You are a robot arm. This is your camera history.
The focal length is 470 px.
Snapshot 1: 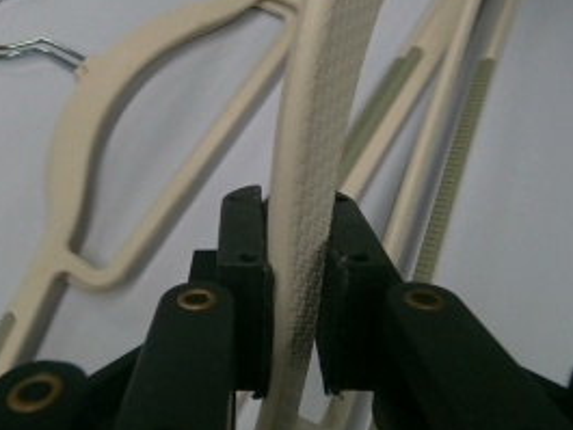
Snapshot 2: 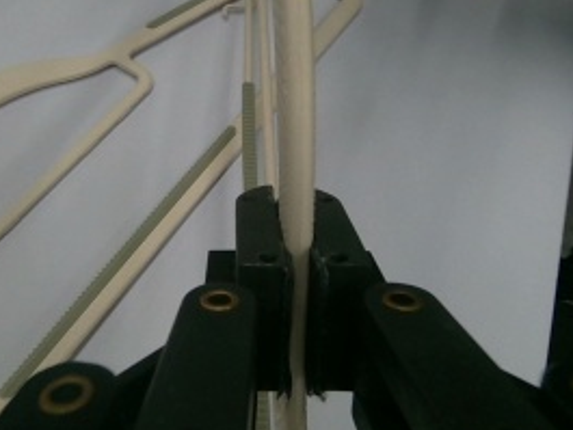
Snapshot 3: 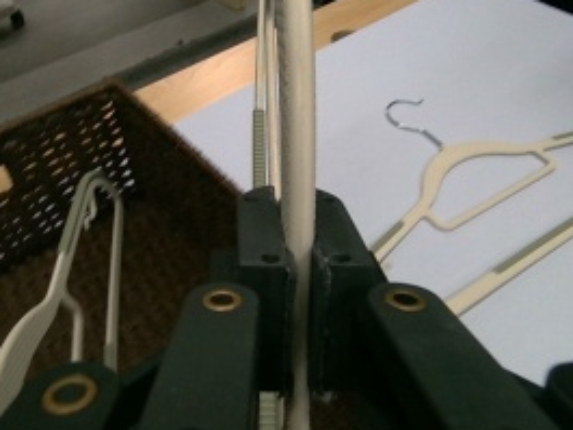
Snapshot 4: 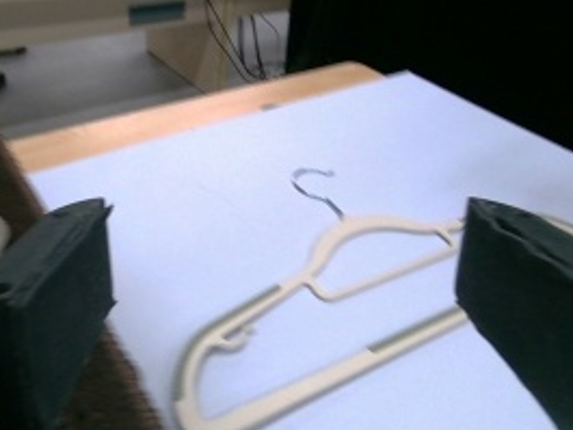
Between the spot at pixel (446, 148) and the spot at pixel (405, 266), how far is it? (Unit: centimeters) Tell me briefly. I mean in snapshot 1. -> Estimated: 5.2 cm.
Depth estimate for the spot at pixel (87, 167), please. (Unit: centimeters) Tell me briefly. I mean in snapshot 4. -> About 43.6 cm.
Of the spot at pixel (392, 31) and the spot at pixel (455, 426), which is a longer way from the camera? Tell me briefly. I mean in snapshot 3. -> The spot at pixel (392, 31), I'd say.
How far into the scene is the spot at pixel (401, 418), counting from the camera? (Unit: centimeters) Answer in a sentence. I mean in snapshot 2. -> Its depth is about 6.9 cm.
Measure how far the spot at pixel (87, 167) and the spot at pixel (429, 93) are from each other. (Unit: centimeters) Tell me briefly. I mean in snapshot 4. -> Looks like 48.9 cm.
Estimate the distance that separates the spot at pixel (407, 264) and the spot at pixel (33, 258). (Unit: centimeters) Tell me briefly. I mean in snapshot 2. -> 16.1 cm
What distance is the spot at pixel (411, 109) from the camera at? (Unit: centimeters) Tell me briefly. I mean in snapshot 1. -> Around 19.9 cm.
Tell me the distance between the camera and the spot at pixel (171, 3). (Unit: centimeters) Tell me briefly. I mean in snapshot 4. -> 152.2 cm, roughly.
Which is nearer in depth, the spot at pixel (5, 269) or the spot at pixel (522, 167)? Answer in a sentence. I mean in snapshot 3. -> It's the spot at pixel (5, 269).
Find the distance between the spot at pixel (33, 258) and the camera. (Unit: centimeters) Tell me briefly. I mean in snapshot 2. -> Depth: 18.4 cm.
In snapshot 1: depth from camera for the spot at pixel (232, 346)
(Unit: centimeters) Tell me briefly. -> Depth: 6.5 cm.
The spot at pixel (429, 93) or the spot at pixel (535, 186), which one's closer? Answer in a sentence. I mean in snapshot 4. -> The spot at pixel (535, 186) is the nearer one.
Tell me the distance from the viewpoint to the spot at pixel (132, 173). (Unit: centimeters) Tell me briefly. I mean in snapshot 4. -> 44.0 cm, roughly.
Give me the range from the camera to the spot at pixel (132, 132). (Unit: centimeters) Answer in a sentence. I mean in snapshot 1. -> The camera is 19.6 cm from the spot at pixel (132, 132).
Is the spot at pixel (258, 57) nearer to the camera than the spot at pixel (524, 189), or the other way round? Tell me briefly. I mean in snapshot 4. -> Looks like the spot at pixel (524, 189).
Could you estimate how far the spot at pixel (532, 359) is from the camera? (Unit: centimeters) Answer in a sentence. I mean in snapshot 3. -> The camera is 34.4 cm from the spot at pixel (532, 359).
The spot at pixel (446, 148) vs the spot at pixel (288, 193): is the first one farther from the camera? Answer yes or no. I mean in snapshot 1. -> Yes
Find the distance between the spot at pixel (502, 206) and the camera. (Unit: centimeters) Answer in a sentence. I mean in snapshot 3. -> It's about 43.2 cm away.
